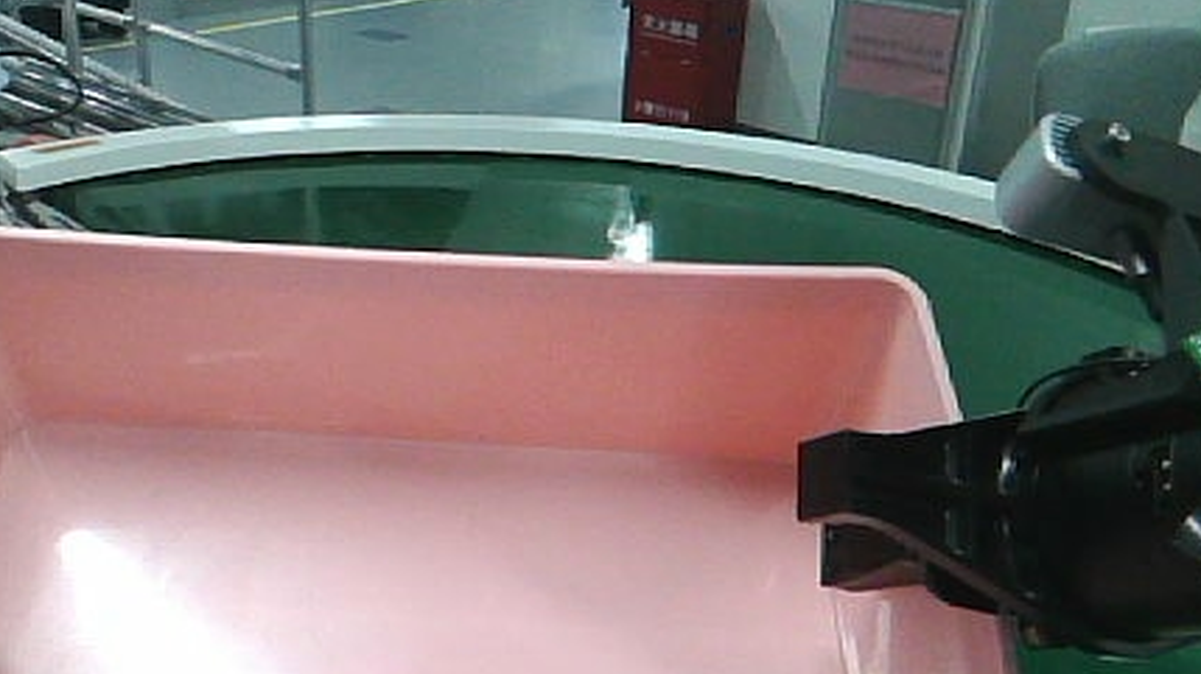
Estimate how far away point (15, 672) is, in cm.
46.0
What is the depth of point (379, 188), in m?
1.774
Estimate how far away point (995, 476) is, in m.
0.341
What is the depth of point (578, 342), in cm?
46.1
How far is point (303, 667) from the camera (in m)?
0.460
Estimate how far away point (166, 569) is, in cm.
48.0
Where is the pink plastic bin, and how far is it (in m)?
(368, 667), 0.459 m
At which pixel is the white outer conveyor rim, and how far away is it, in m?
(908, 174), 1.596 m
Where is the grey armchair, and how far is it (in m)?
(1146, 79), 2.095 m
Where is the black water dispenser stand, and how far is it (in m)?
(905, 18), 3.279 m
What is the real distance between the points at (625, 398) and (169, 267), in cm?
16.3
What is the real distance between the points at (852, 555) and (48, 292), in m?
0.269
